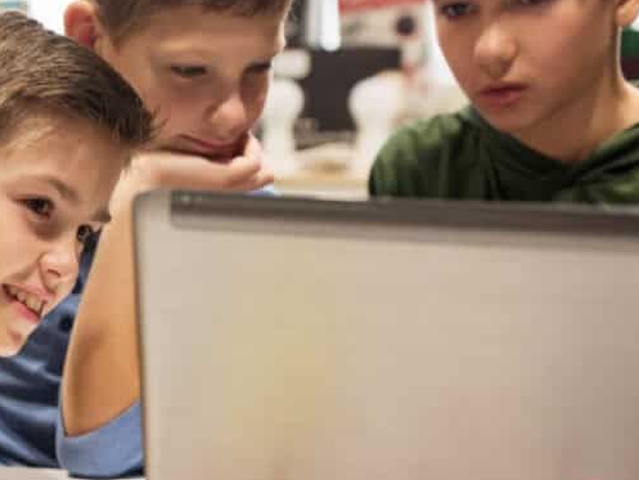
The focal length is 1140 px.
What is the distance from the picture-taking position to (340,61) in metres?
2.20

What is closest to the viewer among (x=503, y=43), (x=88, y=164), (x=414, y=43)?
(x=88, y=164)

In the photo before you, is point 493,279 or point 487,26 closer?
point 493,279

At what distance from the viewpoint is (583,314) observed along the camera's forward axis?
1.80 feet

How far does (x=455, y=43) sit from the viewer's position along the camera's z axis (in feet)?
3.85

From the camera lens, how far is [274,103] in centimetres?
218

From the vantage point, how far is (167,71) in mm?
1118

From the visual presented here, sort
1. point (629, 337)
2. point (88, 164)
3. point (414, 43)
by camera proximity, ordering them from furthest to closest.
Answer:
point (414, 43) → point (88, 164) → point (629, 337)

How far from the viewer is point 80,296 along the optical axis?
4.00ft

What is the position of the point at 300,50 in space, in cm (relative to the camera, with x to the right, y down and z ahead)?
(-4, -35, 221)

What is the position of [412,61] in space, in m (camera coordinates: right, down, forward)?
(0.17, -0.33, 2.22)

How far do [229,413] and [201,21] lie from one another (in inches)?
23.3

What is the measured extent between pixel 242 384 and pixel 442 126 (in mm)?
872

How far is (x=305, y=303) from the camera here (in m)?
0.59

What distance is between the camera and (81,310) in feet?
3.48

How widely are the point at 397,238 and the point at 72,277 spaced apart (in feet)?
1.36

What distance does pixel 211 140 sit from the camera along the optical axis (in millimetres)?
1137

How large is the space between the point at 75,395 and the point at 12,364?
0.21m

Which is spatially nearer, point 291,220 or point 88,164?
point 291,220

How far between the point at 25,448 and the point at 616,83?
73cm

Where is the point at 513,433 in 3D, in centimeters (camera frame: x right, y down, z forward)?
(9, 9, 57)

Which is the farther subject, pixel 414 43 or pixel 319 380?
pixel 414 43

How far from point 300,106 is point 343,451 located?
165cm
